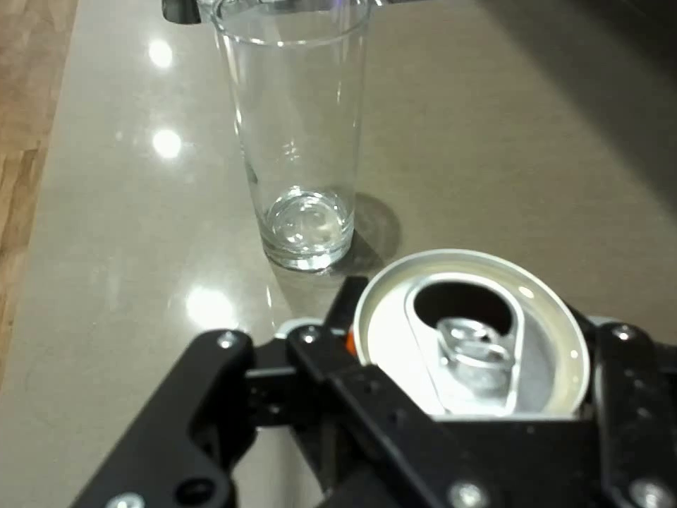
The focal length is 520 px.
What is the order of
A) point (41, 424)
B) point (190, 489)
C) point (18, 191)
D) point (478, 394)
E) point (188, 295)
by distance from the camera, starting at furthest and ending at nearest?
point (18, 191) > point (188, 295) > point (41, 424) > point (478, 394) > point (190, 489)

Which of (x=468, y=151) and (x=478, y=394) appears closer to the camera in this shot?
(x=478, y=394)

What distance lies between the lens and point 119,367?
0.956 feet

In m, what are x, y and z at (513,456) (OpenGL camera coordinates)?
(0.029, -0.034, -0.086)

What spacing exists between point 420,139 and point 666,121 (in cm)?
21.7

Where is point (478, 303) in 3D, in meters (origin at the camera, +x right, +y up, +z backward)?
(0.043, -0.015, -0.157)

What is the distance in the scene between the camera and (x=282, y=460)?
0.258 metres

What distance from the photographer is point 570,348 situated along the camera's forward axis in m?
0.136

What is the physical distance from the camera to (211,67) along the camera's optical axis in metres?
0.500

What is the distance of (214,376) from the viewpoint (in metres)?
0.104

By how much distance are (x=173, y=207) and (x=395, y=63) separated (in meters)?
0.269

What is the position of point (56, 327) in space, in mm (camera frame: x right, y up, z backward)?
(-167, -43, -308)

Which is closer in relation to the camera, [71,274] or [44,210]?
[71,274]

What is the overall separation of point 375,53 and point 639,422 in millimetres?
494

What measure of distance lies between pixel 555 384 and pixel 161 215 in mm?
305

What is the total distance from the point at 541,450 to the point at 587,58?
0.529 m

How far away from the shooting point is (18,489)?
0.249 metres

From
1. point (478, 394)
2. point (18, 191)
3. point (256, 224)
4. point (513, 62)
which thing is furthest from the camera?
point (18, 191)

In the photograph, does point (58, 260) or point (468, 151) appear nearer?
point (58, 260)

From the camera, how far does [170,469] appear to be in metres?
0.079

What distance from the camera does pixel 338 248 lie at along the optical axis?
1.096 ft

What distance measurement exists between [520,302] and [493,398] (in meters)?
0.032

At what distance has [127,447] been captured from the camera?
84mm
